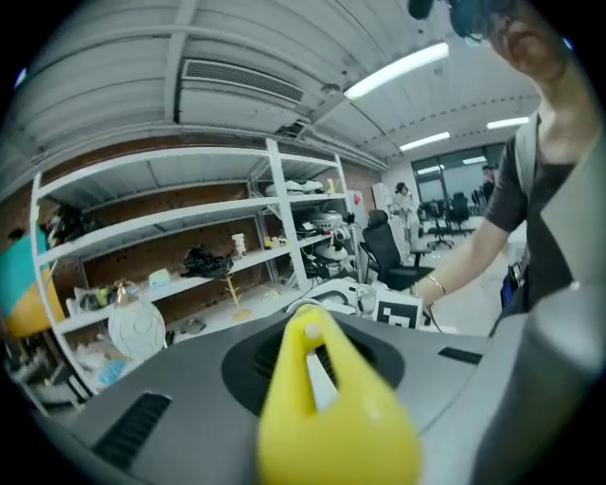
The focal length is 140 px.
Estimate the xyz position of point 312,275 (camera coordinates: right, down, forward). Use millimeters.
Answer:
(76, 355, 1464)

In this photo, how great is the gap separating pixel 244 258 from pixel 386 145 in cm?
490.6

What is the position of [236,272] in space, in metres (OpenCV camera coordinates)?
(-0.784, 0.353, 1.507)

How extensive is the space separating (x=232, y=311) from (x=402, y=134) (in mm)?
4646

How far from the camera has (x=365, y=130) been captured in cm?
257.1

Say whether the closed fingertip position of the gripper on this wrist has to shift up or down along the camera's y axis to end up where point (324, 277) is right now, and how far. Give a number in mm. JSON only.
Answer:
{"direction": "down", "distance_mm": 309}

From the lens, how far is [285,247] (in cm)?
119.6

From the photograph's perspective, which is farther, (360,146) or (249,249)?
(360,146)

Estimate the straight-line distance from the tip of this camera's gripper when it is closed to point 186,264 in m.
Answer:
0.98

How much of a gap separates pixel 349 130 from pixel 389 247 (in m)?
2.67

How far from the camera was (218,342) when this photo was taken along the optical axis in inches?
2.43

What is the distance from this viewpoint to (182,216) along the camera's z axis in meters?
0.71

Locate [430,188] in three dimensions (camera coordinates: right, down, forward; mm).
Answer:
(4365, -1832, 3914)

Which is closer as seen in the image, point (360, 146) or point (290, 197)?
point (290, 197)

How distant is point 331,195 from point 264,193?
0.84 m

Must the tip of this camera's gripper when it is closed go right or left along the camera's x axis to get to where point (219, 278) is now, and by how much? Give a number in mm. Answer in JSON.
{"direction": "left", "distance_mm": 558}

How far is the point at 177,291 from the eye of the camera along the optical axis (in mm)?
669

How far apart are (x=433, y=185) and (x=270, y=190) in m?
5.53

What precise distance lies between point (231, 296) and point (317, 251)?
1.16 m

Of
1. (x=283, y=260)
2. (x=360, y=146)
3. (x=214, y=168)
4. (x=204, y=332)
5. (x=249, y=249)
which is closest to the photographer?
(x=204, y=332)

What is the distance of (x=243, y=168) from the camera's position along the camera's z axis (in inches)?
51.06

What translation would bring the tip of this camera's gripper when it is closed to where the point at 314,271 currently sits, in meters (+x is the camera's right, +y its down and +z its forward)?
(0.086, 0.256, 1.332)

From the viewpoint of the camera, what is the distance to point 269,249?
127.0 centimetres

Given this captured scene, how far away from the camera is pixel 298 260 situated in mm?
1281

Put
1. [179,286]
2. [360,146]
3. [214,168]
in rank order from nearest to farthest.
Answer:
1. [179,286]
2. [214,168]
3. [360,146]

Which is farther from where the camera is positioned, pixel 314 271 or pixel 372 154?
pixel 372 154

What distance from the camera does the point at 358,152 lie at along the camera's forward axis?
2798 mm
